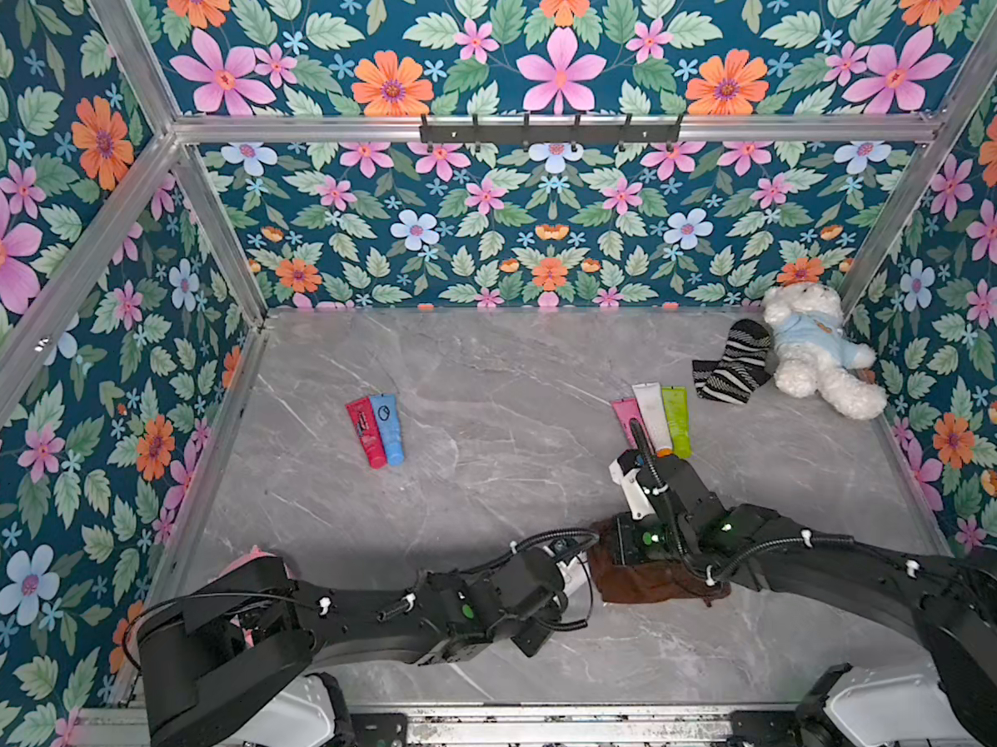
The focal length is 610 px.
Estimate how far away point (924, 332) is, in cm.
101.7
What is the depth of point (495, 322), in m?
1.208
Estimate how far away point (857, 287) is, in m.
1.177
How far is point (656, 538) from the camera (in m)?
0.745
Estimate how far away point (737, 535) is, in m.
0.634
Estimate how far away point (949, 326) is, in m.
0.964
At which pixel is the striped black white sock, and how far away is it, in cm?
(749, 361), 111.8 cm
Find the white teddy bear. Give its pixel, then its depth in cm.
(815, 356), 104.6 cm
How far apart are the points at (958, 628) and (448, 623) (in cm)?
41.7
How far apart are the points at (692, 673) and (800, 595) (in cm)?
30.6
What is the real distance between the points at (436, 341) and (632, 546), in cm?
57.2
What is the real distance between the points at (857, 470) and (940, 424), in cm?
15.0
